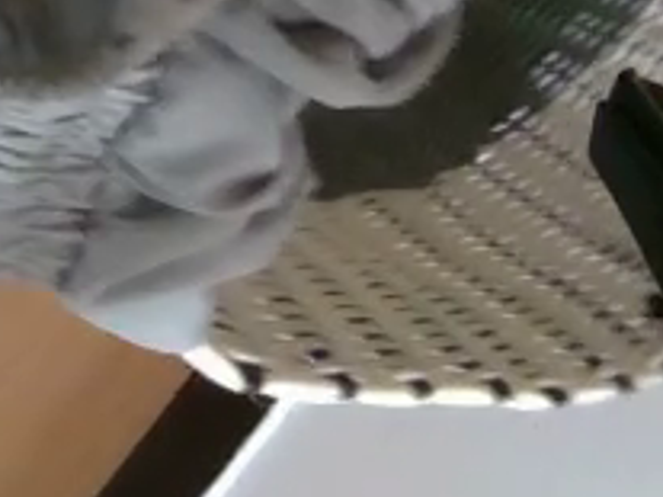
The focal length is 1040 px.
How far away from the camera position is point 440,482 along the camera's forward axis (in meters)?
0.843

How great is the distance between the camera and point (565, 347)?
1.329ft

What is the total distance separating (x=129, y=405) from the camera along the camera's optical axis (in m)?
0.945

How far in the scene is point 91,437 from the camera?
0.936 m

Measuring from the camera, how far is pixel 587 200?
18.88 inches

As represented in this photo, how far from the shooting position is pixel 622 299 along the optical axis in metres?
0.438

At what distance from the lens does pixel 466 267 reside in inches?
17.75

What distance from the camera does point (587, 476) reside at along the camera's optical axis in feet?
2.606

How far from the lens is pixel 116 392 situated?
3.038 feet

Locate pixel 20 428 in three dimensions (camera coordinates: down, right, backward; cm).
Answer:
(15.4, -26.5, -87.3)
